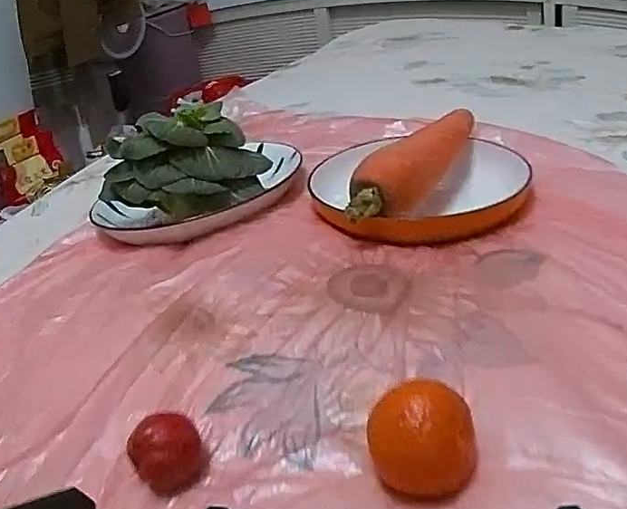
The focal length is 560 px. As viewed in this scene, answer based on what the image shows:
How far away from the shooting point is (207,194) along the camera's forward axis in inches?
16.57

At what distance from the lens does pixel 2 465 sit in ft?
0.779

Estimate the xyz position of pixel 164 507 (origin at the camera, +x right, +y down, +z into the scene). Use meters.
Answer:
(-0.066, 0.102, 0.211)

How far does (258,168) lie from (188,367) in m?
0.222

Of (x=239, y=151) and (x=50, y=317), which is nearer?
(x=50, y=317)

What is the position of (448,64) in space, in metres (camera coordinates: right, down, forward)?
(0.200, -0.306, 0.830)

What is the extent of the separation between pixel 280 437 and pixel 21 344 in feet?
0.667

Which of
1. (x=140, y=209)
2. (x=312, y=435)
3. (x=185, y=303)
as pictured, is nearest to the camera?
(x=312, y=435)

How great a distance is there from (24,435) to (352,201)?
9.64 inches

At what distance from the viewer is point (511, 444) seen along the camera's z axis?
0.678 ft

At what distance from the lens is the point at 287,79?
88.4cm

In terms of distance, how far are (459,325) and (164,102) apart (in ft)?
6.358

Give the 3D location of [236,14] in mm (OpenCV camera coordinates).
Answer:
(-330, -968, 2082)

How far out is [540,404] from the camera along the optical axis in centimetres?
22.2

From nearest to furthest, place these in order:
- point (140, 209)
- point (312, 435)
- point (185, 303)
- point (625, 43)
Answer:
point (312, 435), point (185, 303), point (140, 209), point (625, 43)

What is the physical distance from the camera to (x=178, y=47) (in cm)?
204.7

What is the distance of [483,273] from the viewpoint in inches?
12.73

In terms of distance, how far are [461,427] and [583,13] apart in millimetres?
1791

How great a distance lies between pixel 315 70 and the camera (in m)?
0.926

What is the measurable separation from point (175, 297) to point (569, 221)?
0.268 m

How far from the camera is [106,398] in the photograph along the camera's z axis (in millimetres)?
269

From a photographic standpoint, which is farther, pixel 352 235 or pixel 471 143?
pixel 471 143

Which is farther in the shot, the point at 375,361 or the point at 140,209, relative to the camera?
the point at 140,209
